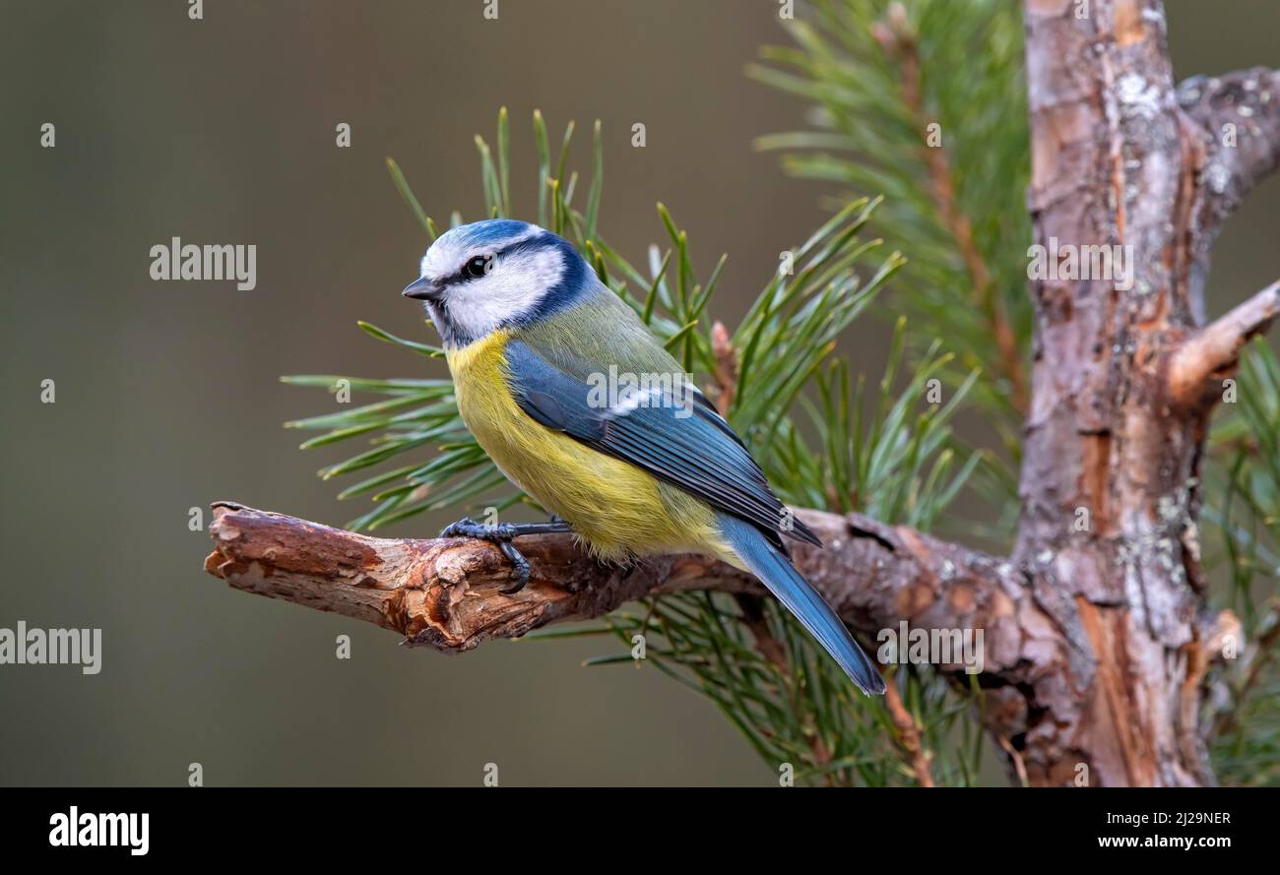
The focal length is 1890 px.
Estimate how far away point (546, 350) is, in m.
0.351
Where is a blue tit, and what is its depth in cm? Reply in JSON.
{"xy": [601, 422], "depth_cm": 34.0}
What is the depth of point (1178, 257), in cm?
32.4
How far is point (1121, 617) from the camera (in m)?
0.314
